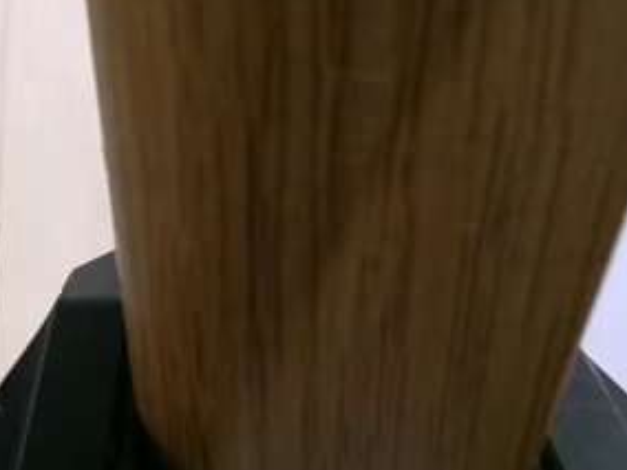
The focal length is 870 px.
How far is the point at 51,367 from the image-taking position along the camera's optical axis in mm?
68

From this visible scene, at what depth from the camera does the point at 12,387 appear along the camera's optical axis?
0.067 metres

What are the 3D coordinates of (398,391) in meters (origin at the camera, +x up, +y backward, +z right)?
(-0.010, -0.057, 0.005)

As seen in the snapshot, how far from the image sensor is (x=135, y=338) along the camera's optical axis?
61 millimetres

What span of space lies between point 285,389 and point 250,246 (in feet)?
0.034

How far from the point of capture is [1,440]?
0.062 meters

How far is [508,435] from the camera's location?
0.062 meters

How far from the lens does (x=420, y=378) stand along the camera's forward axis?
5.7 centimetres

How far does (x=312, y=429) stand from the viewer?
58mm

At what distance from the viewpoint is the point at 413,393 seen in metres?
0.058

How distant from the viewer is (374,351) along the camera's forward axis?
55 mm

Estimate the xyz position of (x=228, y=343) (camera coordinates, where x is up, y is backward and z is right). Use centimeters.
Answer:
(-0.7, -5.5, -0.5)

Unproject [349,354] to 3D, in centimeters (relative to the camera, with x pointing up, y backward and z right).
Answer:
(-0.7, -5.5, 0.2)

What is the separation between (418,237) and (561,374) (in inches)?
0.63
